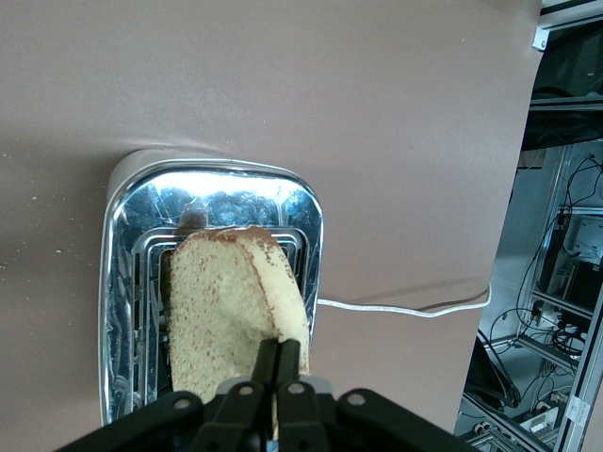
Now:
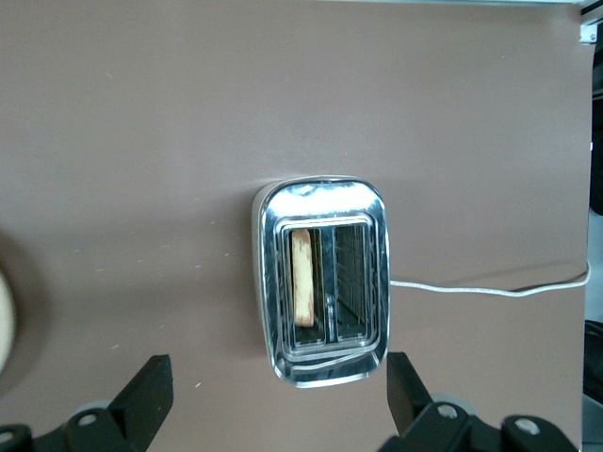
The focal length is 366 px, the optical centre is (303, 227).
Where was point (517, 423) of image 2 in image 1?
on the gripper
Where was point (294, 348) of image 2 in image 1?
hidden
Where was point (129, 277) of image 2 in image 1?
out of view
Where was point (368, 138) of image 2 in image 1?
[297, 107]
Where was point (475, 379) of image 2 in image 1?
hidden
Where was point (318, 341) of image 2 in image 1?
hidden
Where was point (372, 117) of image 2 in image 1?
[306, 78]
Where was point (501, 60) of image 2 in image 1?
[460, 44]
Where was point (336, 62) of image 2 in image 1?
out of view
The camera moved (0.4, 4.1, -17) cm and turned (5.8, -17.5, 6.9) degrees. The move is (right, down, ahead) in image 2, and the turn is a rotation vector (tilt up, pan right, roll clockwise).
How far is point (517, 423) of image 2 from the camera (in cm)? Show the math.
Same point in image 1: it moves with the camera, so can't triangulate
Depth ~ 9.8 cm
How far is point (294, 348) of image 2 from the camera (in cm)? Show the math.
Same point in image 1: hidden, so can't triangulate
Depth ~ 43.0 cm
